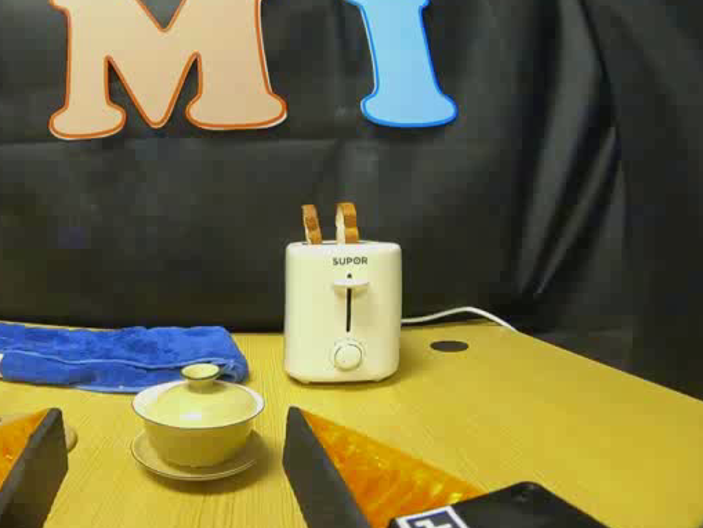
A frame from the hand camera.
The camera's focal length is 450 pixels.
> how far the teacup seen at 198,426 from the point at 136,242
Answer in millimetres. Use a full sentence.
The vector from the teacup seen at 198,426 to the point at 136,242 has a length of 476 mm.
> Is it the teacup seen at 198,426 or the point at 223,277 that's closer to the camera? Use a full sentence.
Of the point at 223,277 and the teacup seen at 198,426, the one nearer the lens is the teacup seen at 198,426.
> For the log: distance between the point at 297,148 and the point at 348,97 in millimetres? Use a full sentence.
The direct distance between the point at 297,148 and the point at 348,97 works out to 131 mm.
> Could you estimate how far the point at 297,148 is from the camera in millimetres? Use a full sentence.
The point at 297,148 has a depth from the camera of 658 mm.
> What's the camera depth reading for the point at 348,97 in millimetres? Answer in a sentence.
The camera's distance to the point at 348,97 comes out to 667 mm.
> Estimate the distance from the camera to the point at 136,242. Answer in millimetres. Use a full sentence.
The point at 136,242 has a depth from the camera of 625 mm.
